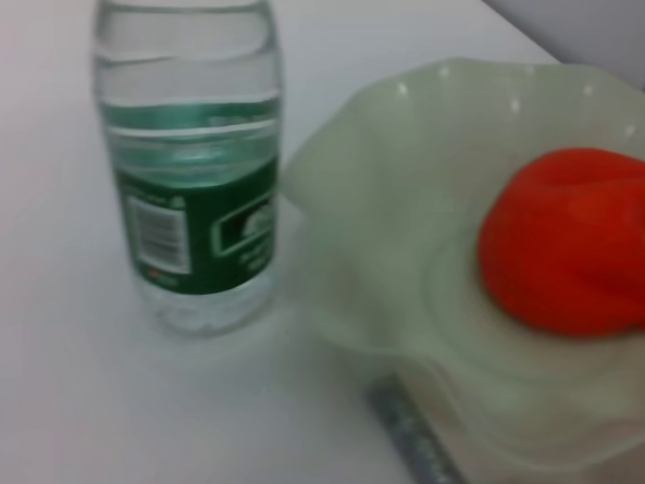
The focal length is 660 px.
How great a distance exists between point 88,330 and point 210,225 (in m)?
0.083

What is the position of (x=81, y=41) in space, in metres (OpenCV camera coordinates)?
(-0.151, -0.126, 0.421)

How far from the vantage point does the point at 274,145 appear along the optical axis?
0.224 meters

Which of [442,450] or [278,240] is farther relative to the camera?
[278,240]

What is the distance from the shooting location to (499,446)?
0.798 ft

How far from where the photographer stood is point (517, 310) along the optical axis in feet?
0.886

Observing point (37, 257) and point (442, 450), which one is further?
point (37, 257)

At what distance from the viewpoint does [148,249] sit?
0.237 metres

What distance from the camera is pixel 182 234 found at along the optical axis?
0.226m

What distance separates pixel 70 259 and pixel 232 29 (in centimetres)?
15.2

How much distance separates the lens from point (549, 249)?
252 mm

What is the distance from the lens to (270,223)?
0.811 ft

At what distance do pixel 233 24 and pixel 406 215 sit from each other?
0.149 metres

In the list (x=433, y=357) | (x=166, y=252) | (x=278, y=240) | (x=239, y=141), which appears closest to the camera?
(x=239, y=141)

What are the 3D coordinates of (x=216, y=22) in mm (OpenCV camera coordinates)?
(-29, -61, 186)

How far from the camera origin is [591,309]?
254 millimetres

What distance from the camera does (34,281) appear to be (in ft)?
0.936

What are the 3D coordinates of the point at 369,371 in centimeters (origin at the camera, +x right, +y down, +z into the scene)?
(1.9, 5.2, 26.2)

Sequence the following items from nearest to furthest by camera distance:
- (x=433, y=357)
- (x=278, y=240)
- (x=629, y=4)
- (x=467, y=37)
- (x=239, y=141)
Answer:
(x=239, y=141) < (x=433, y=357) < (x=278, y=240) < (x=629, y=4) < (x=467, y=37)

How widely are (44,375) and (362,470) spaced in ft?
0.409

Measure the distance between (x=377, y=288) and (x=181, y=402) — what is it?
9.5 centimetres

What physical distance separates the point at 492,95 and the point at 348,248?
0.388 feet

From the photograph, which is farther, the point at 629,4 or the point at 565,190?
the point at 629,4
